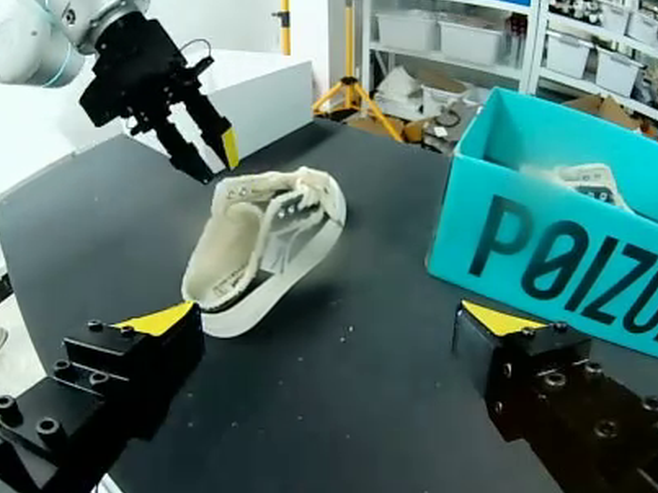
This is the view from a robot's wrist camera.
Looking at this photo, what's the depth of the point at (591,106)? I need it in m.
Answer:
The camera is 1.256m from the point at (591,106).
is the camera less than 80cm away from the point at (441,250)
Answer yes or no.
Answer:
Yes
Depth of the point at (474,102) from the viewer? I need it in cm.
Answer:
Roughly 200.3cm from the viewpoint.
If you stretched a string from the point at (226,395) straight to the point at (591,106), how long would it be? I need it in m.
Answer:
About 1.891m.
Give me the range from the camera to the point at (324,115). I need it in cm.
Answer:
Somewhere near 228.4cm.
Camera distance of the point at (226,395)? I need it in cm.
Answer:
Maybe 28.3cm.
